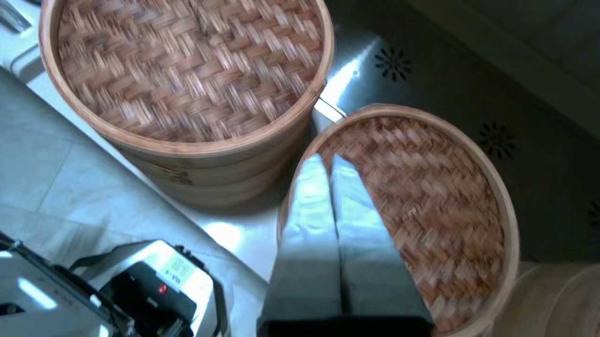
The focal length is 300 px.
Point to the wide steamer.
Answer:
[436, 196]

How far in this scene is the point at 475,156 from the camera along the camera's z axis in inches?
13.01

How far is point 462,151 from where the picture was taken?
0.340 meters

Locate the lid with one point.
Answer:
(187, 70)
